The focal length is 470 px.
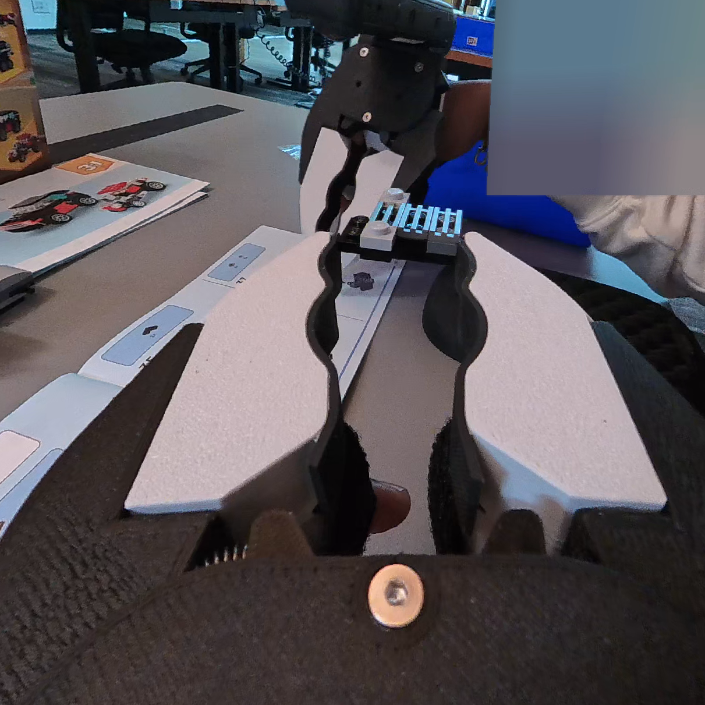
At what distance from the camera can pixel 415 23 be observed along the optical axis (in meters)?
0.224

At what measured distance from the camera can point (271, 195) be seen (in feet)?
1.458

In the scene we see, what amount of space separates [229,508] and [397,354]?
21.8 centimetres

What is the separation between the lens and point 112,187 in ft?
1.347

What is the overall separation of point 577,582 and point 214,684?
0.122 ft

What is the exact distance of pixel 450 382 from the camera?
26.7 centimetres

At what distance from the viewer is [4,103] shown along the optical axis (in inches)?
14.52

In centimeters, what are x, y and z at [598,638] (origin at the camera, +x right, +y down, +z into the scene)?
(2.5, 2.7, 4.9)

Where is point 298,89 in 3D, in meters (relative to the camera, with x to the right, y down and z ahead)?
(-0.485, -2.391, 3.969)

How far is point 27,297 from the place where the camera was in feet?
0.950

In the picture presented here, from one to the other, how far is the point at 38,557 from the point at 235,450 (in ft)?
0.080

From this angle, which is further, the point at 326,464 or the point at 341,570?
the point at 326,464

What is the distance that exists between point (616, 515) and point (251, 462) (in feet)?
0.164

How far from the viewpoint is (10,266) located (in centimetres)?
28.6

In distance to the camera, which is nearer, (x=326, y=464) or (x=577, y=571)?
(x=577, y=571)

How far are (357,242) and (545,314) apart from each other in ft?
0.186

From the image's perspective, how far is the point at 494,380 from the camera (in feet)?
0.263

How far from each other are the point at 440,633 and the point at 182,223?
383mm

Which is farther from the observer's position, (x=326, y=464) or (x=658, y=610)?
(x=326, y=464)

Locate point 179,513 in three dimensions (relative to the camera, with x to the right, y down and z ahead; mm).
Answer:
(-22, 20, 69)

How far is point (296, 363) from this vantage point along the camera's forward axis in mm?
87
